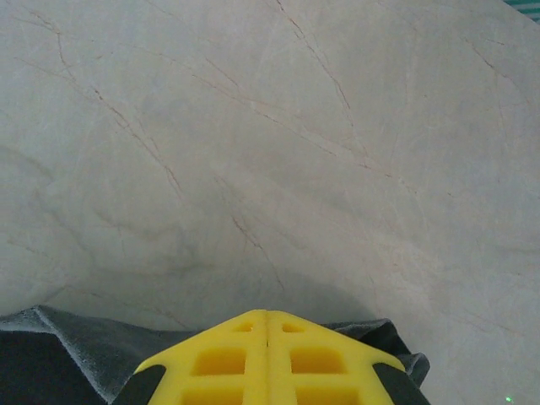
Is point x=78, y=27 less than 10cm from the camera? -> Nope
